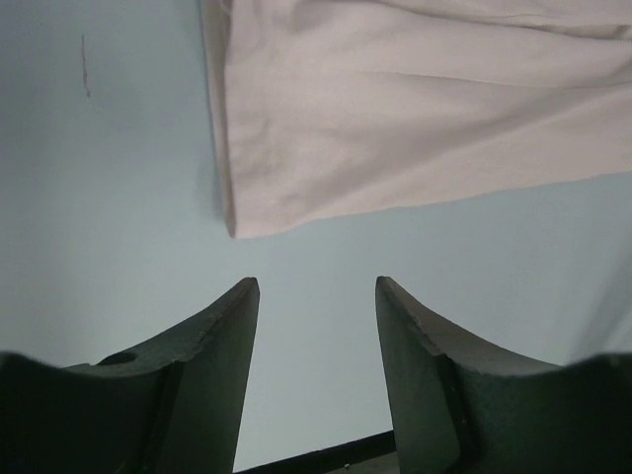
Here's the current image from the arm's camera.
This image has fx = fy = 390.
What's the distance from my viewpoint to the cream cloth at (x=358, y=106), in m? 0.227 m
can u tell if the cream cloth is left or right of gripper right
